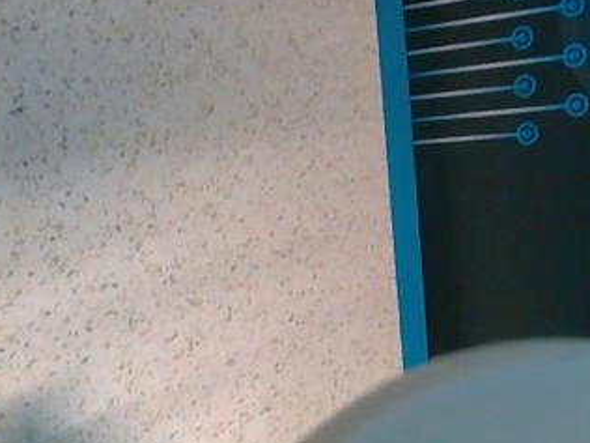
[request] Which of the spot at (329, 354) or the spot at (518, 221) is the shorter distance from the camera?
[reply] The spot at (329, 354)
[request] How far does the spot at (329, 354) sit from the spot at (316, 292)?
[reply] 44 millimetres
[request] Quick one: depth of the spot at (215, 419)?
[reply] 374 millimetres
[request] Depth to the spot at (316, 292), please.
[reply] 459 millimetres
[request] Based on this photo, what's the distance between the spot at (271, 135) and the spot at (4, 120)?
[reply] 171 millimetres
